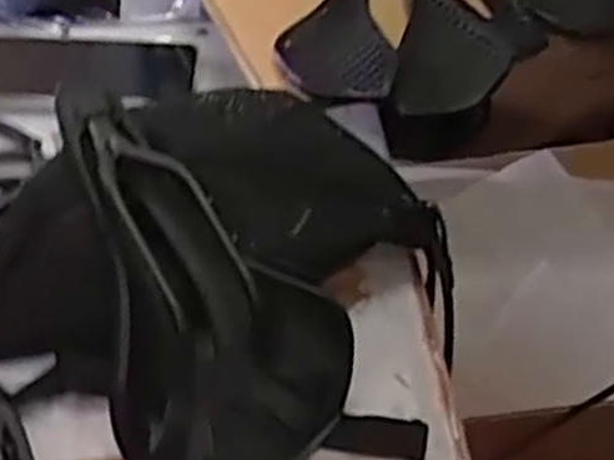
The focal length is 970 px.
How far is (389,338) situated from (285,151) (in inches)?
4.95

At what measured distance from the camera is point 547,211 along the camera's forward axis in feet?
3.63

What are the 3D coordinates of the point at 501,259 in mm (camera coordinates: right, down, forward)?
(220, 35, 1112)

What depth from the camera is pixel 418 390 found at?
53.8 centimetres

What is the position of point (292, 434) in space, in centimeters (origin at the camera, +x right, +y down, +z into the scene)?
(-0.7, 10.7, 49.9)

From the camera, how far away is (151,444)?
0.46 metres

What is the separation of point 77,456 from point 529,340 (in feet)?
2.43

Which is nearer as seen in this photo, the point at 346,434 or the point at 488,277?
the point at 346,434

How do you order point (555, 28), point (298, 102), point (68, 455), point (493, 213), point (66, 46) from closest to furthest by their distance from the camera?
point (68, 455) → point (298, 102) → point (555, 28) → point (66, 46) → point (493, 213)

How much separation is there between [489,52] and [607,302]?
60.8 cm

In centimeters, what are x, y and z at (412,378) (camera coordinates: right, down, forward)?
(5.9, 8.4, 54.4)

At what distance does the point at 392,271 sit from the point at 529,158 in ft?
1.56

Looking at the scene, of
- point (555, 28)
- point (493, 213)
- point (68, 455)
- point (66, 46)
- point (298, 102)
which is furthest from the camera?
point (493, 213)

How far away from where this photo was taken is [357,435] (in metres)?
0.52

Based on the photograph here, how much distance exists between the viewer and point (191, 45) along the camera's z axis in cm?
73.6

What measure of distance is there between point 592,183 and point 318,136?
60.2cm

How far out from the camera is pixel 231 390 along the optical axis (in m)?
0.49

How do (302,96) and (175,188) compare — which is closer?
(175,188)

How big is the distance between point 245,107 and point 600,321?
707 millimetres

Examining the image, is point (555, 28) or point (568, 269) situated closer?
point (555, 28)

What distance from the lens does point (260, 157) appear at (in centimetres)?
56.0

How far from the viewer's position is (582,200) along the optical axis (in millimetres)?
1112

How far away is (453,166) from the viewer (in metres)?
1.03
